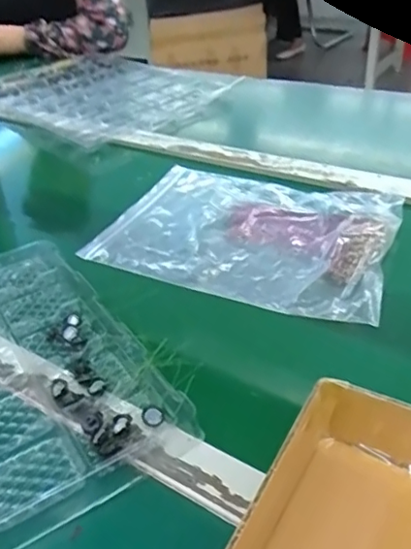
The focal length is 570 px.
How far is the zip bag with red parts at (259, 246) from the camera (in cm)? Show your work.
Endpoints: (76, 252), (383, 293)
True size ≈ 33.8 cm
Apparent size = sqrt((383 - 76)^2 + (293 - 252)^2) = 310 px
Depth = focal length * true size / apparent size = 570 * 33.8 / 310 = 62.1 cm
